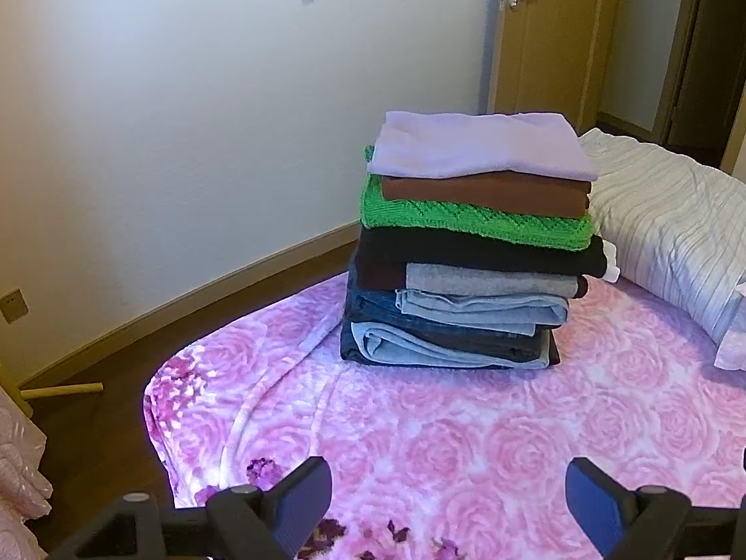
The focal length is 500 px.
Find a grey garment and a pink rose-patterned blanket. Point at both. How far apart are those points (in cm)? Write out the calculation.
Grey garment: pixel (519, 312), depth: about 63.9 cm
Pink rose-patterned blanket: pixel (446, 464), depth: about 62.7 cm
Offset across the image: about 21.8 cm
Depth offset = 63.9 - 62.7 = 1.2 cm
Total distance = sqrt(offset across the image^2 + depth offset^2) = sqrt(21.8^2 + 1.2^2) = 21.8 cm
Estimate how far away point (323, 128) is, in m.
1.536
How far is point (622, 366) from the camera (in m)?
0.798
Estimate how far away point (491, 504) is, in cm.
59.3
